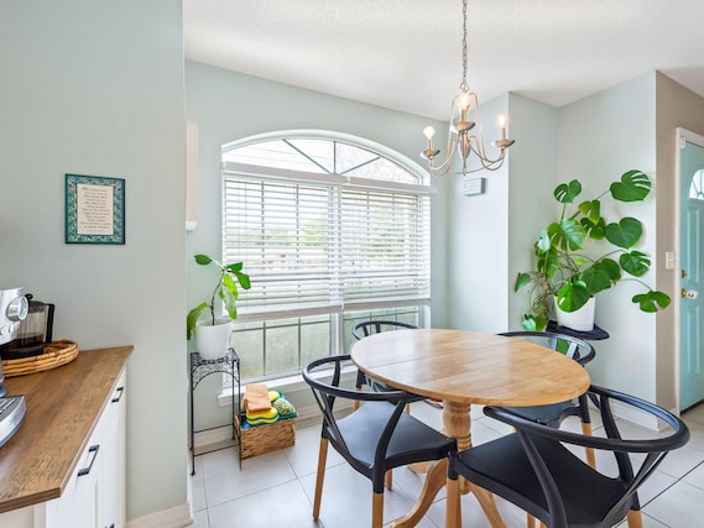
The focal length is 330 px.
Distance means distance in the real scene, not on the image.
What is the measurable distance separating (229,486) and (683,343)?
3.61 metres

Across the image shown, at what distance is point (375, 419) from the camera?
1634 mm

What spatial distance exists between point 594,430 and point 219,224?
318 cm

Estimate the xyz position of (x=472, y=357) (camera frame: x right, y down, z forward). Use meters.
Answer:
(0.59, 0.47, 1.69)

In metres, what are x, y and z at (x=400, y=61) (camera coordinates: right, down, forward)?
(0.34, -1.45, 2.41)

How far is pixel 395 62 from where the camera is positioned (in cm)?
242

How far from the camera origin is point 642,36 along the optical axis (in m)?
2.23

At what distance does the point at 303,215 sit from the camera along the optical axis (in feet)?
9.01

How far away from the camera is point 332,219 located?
2871mm

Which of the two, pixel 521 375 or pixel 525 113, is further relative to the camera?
pixel 525 113

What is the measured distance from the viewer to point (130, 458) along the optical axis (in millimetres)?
1502

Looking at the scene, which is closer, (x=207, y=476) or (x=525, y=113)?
(x=207, y=476)

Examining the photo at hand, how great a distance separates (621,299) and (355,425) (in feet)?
8.33

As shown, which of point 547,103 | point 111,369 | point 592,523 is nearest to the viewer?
point 592,523

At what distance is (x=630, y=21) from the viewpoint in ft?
6.83

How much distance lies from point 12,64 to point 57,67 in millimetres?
151

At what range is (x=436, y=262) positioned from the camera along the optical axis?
11.3 feet

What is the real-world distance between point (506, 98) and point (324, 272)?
2.17 metres

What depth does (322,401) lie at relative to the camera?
4.83ft

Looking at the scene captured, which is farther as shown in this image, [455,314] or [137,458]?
[455,314]

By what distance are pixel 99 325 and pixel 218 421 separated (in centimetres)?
127

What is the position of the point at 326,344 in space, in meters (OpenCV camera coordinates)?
(-0.24, 0.71, 2.95)

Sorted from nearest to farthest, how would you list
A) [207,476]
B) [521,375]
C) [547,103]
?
[521,375] < [207,476] < [547,103]
